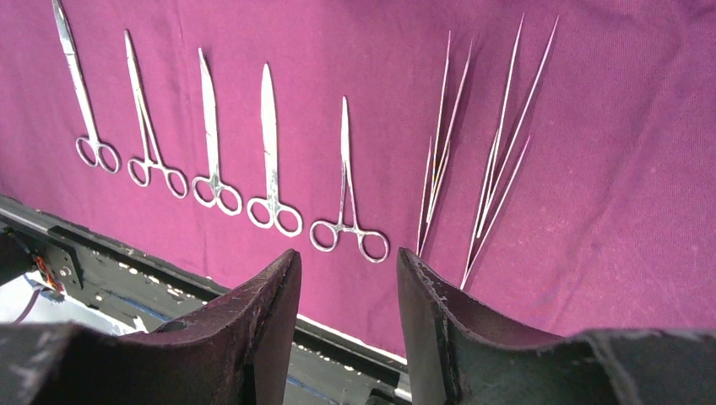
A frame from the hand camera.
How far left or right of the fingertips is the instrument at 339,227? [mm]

left 11 mm

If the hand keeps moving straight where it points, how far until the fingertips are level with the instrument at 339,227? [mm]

89 mm

